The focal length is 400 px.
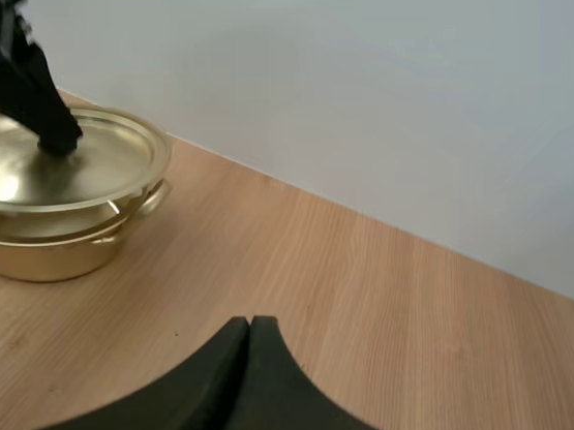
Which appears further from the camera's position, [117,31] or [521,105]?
[117,31]

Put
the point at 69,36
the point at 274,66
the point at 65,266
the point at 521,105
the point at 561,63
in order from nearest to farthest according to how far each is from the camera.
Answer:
the point at 65,266 → the point at 561,63 → the point at 521,105 → the point at 274,66 → the point at 69,36

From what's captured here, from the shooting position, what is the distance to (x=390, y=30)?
40.3 cm

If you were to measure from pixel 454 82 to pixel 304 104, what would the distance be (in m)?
0.17

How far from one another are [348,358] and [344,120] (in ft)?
0.87

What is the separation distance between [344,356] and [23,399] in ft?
0.84

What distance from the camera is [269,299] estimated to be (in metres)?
0.40

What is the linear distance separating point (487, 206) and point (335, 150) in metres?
0.20

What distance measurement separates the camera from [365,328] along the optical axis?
401mm

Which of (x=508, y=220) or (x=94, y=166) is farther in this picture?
(x=508, y=220)

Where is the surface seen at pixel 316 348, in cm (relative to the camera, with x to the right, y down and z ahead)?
(2.8, 12.4, 36.8)

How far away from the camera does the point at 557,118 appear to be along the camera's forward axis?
15.90 inches

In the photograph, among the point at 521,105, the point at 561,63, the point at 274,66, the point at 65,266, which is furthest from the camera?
the point at 274,66

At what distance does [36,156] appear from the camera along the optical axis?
0.33m

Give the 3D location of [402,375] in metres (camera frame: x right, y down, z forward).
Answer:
(0.109, 0.152, 0.370)

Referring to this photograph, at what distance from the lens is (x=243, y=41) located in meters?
0.45

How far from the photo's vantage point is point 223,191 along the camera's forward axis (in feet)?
1.63

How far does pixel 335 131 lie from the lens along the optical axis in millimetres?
484

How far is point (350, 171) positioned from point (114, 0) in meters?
0.34

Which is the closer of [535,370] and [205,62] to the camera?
[535,370]

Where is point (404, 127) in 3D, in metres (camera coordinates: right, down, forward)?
(0.135, -0.100, 0.457)

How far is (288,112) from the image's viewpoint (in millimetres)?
487

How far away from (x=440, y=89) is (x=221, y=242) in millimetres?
284
